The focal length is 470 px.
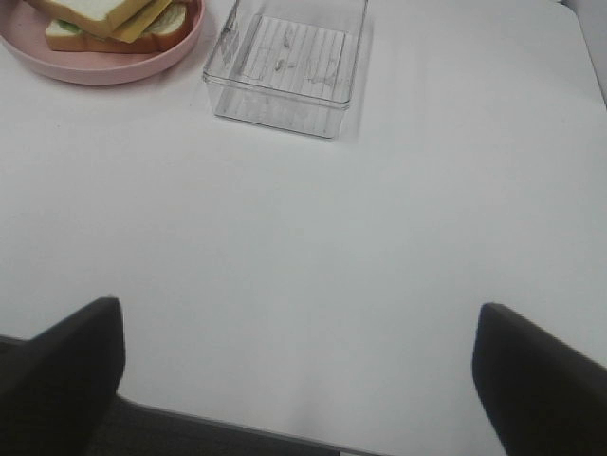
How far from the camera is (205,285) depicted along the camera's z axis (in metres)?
0.350

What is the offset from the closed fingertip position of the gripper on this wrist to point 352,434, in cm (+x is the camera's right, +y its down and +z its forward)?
(3.1, 11.1, 18.4)

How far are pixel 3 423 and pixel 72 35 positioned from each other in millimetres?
467

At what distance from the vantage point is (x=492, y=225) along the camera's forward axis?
1.340ft

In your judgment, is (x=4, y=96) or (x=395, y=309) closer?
(x=395, y=309)

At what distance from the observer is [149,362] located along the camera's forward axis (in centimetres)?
31.6

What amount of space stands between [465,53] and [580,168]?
179 millimetres

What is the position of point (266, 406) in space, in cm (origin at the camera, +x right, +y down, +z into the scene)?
(-2.4, 12.6, 30.9)

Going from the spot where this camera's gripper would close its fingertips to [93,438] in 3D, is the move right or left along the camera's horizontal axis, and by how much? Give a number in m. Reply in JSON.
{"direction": "left", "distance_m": 0.046}

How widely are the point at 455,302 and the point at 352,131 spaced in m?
0.185

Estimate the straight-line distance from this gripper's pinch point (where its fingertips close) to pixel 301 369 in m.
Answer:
0.217

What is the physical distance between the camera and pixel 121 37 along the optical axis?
0.458 metres

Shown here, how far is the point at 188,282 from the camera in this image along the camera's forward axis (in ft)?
1.150

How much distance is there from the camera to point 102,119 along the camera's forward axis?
43.0 centimetres

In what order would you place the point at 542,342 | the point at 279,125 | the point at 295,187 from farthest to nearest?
the point at 279,125
the point at 295,187
the point at 542,342

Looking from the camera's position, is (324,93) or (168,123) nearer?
(168,123)

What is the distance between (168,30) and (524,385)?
1.536 feet

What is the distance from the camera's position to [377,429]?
308 mm

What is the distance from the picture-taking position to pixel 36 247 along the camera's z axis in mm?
354

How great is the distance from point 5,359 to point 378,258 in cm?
31.5

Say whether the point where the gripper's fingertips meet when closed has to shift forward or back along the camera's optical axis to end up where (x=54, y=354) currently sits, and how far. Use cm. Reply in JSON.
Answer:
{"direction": "back", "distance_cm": 3.3}

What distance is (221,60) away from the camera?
450 mm

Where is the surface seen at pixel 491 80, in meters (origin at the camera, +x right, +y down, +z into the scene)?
(0.204, -0.142, 0.518)

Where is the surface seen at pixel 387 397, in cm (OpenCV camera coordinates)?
(5.6, 12.5, 32.0)

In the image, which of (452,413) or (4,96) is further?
(4,96)

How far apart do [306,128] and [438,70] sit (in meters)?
0.180

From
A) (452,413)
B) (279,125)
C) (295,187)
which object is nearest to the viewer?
(452,413)
